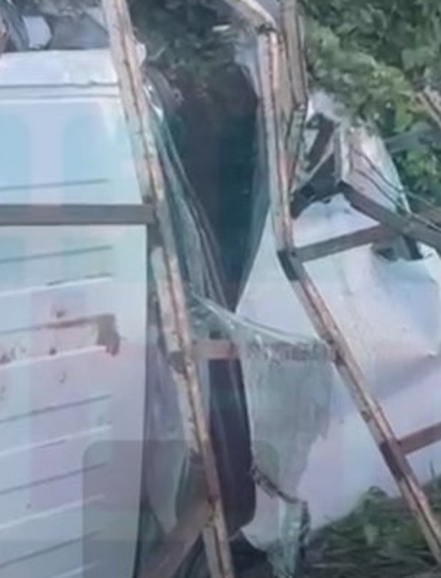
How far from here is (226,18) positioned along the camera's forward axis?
4.31 m

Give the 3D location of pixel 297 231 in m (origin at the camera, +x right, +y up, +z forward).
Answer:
(0.20, 0.15, 4.42)

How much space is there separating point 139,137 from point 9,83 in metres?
0.28

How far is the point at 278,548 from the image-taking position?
12.8 ft

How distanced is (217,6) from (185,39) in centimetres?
43

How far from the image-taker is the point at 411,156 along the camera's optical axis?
5997mm

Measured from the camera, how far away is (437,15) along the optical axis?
638 cm

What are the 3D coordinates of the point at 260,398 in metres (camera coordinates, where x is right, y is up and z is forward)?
(0.09, -0.24, 3.64)

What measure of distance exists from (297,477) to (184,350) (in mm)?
829

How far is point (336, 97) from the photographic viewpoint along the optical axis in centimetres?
523

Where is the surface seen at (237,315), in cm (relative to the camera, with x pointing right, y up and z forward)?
(4, -6, 378)

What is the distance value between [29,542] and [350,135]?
2.05m

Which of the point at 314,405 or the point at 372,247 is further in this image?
the point at 372,247

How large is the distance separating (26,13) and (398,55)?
2.93 meters

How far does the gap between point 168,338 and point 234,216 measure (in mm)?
1081

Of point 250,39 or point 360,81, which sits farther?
point 360,81

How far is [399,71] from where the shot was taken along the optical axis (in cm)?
582

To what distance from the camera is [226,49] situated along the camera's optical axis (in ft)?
14.0

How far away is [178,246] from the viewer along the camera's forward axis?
12.0ft

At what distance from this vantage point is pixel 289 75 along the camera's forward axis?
159 inches
